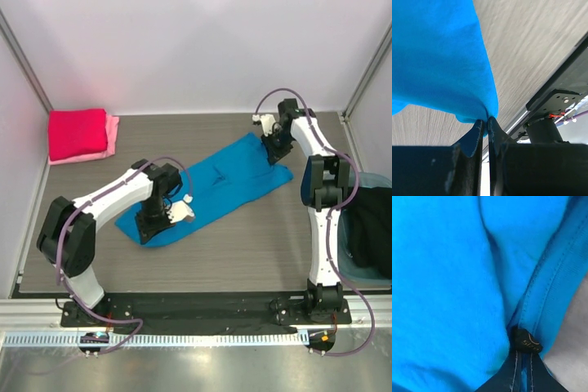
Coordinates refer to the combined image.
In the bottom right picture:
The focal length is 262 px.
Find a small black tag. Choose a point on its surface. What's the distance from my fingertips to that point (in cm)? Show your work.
Where the fingertips would meet: pixel (524, 356), depth ≈ 14.9 cm
Small black tag: pixel (525, 339), depth ≈ 14.2 cm
Ahead = object depth - fingertip depth = 14.2 - 14.9 = -0.7 cm
Right of the fingertips ≈ 0.1 cm
Down from the fingertips ≈ -1.0 cm
Total distance = √(ahead² + right² + down²) = √((-0.7)² + 0.1² + (-1.0)²) = 1.2 cm
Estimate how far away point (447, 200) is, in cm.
11.4
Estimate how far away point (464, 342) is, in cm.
14.6
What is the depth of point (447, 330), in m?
0.143
